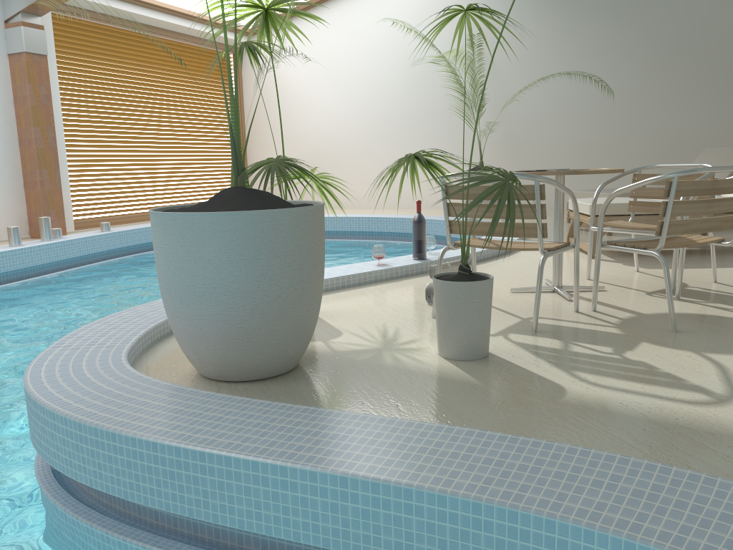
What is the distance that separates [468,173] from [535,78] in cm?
828

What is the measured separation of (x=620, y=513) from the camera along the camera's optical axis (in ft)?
4.20

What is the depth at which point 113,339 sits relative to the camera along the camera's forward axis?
2727 mm

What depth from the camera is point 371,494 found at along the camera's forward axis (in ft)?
4.79

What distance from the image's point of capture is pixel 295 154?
11.8m

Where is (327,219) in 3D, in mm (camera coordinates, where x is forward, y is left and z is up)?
(8957, 550, 783)

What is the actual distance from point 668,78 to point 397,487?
30.4 ft

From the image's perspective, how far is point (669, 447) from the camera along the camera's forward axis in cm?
174

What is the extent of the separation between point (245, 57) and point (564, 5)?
5756 mm

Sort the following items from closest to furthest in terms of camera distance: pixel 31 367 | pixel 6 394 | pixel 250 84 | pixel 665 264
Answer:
pixel 31 367
pixel 665 264
pixel 6 394
pixel 250 84

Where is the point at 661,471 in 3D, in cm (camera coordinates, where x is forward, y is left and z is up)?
(144, -67, -45)

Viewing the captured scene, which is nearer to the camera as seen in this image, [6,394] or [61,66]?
[6,394]

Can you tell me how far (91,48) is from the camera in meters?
9.20

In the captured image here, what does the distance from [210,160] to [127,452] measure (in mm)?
10503

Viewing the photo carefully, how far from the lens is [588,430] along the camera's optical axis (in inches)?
73.4

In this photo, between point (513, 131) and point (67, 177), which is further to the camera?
point (513, 131)

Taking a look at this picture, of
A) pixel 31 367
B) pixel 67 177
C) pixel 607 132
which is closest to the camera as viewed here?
pixel 31 367

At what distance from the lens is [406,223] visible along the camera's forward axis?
8.41 metres

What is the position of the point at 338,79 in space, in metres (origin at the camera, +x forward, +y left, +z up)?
(11.17, 0.50, 3.44)

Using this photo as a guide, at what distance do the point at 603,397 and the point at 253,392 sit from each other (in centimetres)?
120

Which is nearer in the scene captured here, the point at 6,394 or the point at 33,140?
the point at 6,394

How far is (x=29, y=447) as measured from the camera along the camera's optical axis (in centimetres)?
246

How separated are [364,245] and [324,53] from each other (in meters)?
4.65
